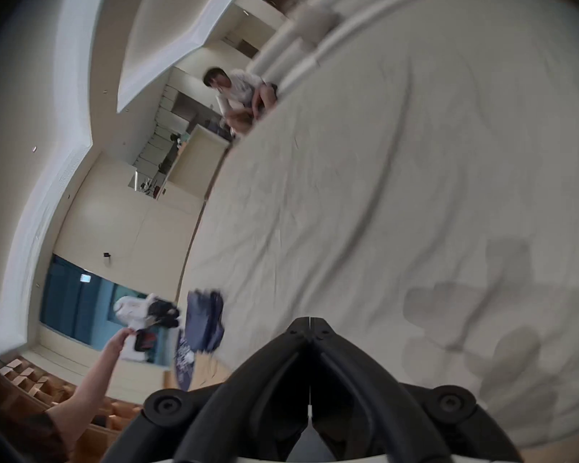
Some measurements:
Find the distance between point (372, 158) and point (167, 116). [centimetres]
663.1 cm.
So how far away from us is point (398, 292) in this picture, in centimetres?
19.8 cm.
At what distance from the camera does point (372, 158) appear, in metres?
0.294 m.
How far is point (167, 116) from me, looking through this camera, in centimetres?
471.5 cm.
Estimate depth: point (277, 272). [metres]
0.382 m.
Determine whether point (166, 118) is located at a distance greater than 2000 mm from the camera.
Yes.
